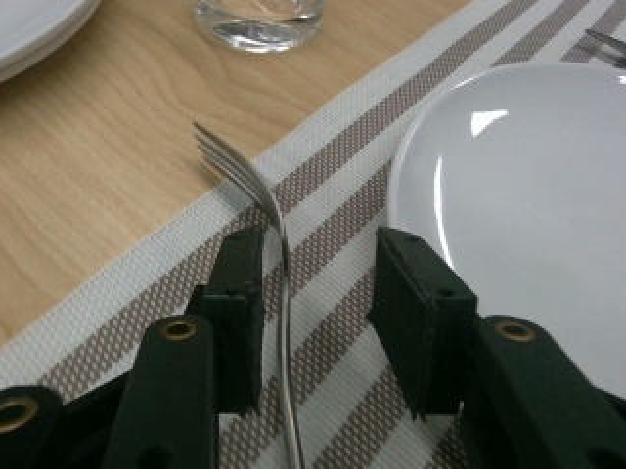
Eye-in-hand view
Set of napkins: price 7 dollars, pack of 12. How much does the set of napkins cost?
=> The set of napkins costs 7 dollars.
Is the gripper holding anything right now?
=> No, its jaws are open and it doesn't seem to be gripping anything.
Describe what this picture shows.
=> A gripper with two dark jaws is open over a table set with a fork, white plates, a clear glass and a placemat.
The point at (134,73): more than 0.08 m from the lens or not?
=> Yes.
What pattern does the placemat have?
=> It has brown and white stripes with a woven texture.
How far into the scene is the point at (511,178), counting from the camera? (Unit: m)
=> ~0.170 m.
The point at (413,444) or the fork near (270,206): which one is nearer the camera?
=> The point at (413,444).
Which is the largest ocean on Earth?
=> The Pacific Ocean
